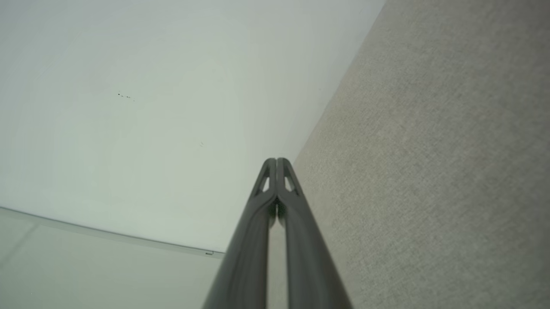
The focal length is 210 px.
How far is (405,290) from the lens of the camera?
0.156 meters

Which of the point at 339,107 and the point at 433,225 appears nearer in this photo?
the point at 433,225

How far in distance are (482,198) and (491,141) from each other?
0.038 metres

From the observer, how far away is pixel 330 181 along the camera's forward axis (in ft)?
0.984

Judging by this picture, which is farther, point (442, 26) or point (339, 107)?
point (339, 107)

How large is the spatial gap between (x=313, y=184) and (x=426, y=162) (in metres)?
0.197

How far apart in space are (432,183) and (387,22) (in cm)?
24.8

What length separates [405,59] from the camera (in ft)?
0.751

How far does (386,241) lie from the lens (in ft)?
0.600

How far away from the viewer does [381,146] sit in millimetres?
222

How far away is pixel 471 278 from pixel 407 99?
157 millimetres

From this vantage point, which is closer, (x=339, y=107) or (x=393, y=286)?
(x=393, y=286)

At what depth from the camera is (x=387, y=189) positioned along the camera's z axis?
19.8 cm

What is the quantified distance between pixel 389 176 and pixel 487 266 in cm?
9.7

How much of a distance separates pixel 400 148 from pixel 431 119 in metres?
0.035

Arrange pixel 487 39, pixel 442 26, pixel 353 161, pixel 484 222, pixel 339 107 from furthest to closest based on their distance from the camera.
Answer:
pixel 339 107, pixel 353 161, pixel 442 26, pixel 487 39, pixel 484 222

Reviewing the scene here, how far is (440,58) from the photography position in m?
0.184

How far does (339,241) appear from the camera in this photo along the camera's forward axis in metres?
0.242

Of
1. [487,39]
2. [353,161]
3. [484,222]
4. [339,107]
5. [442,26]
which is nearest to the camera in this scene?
[484,222]

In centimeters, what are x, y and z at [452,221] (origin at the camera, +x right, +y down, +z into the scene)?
(12.3, 4.8, 14.0)

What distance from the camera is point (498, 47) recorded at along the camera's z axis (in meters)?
0.140

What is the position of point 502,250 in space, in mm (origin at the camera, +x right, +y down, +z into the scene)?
(130, 57, 111)

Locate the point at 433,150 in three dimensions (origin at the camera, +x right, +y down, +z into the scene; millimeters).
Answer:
(129, -1, 167)
